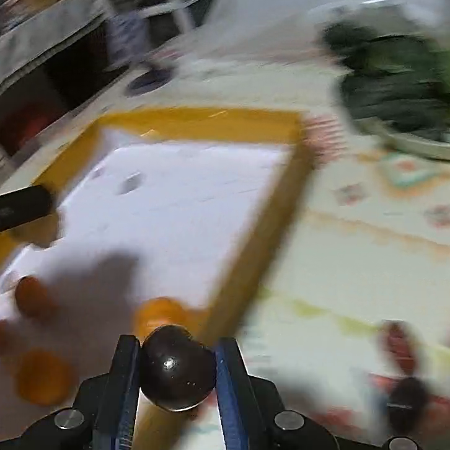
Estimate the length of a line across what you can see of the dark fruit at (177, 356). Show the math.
Real size ≈ 2.8 cm
Edge pixels: (175, 412), (179, 325)
Size in the image = √((179 - 175)² + (412 - 325)²) = 87 px
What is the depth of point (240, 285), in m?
0.212
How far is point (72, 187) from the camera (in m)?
0.382
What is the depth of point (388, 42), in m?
0.244
